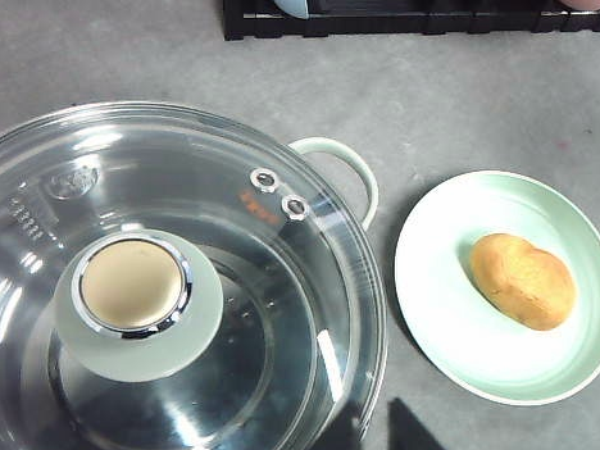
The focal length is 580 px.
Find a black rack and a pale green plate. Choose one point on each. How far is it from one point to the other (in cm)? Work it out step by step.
Black rack: at (427, 1), depth ≈ 56.1 cm
Pale green plate: at (510, 363), depth ≈ 49.1 cm
Difference across the image ≈ 34.3 cm
Depth difference = 56.1 − 49.1 = 7.0 cm
Straight-line distance = √(difference across the image² + depth difference²) = √(34.3² + 7.0²) = 35.0 cm
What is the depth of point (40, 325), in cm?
35.8
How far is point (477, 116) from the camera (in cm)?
56.7
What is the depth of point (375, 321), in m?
0.319
